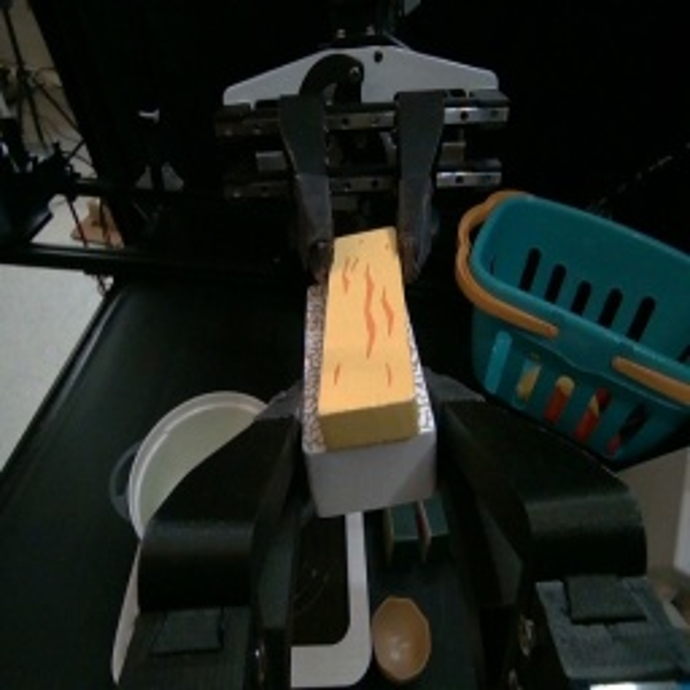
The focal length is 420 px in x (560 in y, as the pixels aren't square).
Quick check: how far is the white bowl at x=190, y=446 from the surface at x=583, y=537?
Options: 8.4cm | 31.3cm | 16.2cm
31.3cm

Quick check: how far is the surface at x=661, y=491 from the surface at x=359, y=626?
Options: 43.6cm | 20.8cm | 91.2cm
20.8cm

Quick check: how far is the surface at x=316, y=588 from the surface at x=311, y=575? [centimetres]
0.9cm

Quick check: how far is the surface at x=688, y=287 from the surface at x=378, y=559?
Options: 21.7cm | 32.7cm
32.7cm

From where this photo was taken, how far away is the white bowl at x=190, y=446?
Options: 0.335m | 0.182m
0.335m

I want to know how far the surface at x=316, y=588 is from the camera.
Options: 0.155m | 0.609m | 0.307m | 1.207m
0.307m

